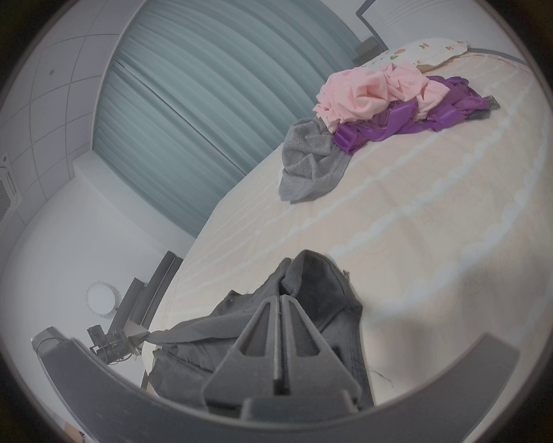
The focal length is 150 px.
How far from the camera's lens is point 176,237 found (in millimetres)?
2254

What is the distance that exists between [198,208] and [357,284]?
2301 mm

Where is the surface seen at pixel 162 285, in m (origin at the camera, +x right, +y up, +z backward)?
(-1.599, -0.895, -1.674)

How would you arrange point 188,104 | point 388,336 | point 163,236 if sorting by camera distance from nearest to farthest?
1. point 388,336
2. point 188,104
3. point 163,236

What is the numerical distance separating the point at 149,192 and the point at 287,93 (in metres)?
2.355

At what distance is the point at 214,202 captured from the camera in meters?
1.921

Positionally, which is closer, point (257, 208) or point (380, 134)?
point (380, 134)

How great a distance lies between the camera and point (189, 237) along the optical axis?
241.8cm

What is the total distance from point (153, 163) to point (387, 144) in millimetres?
2390

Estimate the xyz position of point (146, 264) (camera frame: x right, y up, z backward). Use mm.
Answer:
(-1971, -644, -1760)

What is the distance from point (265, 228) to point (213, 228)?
514mm

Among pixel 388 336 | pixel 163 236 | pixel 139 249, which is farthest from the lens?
pixel 163 236

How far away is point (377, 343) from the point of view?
78mm

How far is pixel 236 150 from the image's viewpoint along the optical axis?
144.2 centimetres

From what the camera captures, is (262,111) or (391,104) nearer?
(391,104)

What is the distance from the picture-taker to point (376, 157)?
20.9 cm

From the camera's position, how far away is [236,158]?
149.4 centimetres

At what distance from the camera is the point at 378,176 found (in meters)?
0.184

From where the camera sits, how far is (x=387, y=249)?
120 millimetres

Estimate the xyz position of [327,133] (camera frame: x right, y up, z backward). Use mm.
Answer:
(105, 178, -266)

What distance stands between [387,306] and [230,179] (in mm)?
1786

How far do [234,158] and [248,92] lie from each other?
68.3cm
